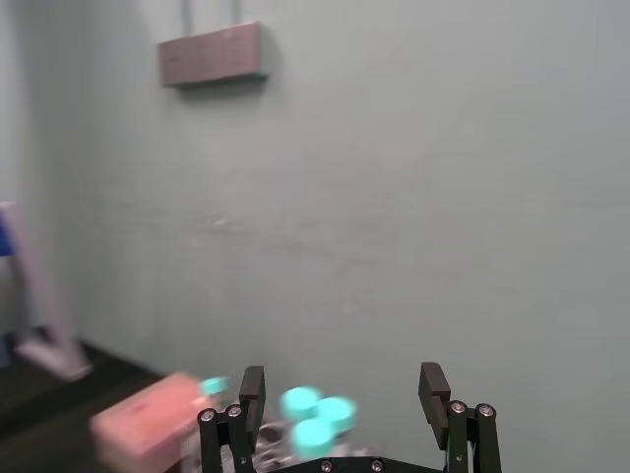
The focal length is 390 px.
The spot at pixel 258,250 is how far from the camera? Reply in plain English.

Looks like 73.9 cm.

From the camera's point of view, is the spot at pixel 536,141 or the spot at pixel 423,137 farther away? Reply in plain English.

The spot at pixel 423,137 lies farther out.

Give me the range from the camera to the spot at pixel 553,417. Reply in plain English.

I'd say 49.6 cm.

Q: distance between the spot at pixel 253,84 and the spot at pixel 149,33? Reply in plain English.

Estimated: 27.1 cm.

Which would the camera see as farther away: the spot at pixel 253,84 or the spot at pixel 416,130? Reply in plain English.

It's the spot at pixel 253,84.

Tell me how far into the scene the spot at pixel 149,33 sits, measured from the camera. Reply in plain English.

The depth is 74.0 cm.

